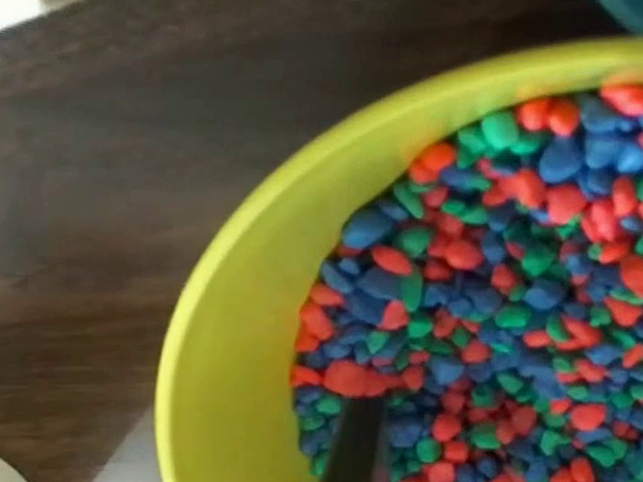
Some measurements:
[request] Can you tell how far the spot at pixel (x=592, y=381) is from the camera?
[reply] About 18.4 cm.
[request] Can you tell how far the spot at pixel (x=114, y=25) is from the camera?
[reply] About 21.0 cm.
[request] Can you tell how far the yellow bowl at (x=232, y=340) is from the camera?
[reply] About 17.2 cm.
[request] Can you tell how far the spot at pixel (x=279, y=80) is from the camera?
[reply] About 20.5 cm.
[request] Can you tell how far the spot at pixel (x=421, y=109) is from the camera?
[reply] About 12.8 cm.
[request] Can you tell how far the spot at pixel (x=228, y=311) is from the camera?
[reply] About 16.4 cm.
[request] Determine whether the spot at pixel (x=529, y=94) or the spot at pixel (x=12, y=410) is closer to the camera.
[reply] Closer: the spot at pixel (x=529, y=94)
